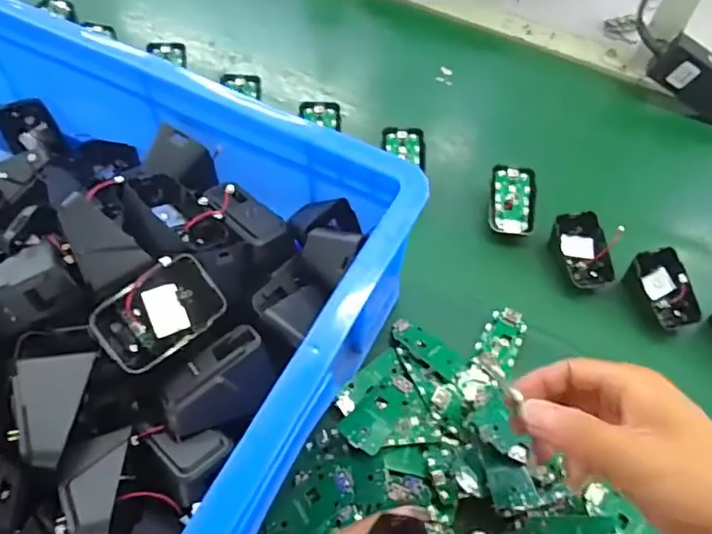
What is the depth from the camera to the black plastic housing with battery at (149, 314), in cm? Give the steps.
Opposite edges: (105, 352), (210, 275)
Physical span parallel to the image plane: about 7.6 cm
Span in the image = sqrt((210 - 105)^2 + (352 - 275)^2) = 130 px
Focal length: about 560 px
Depth = focal length * physical span / span in the image = 560 * 7.6 / 130 = 32.7 cm
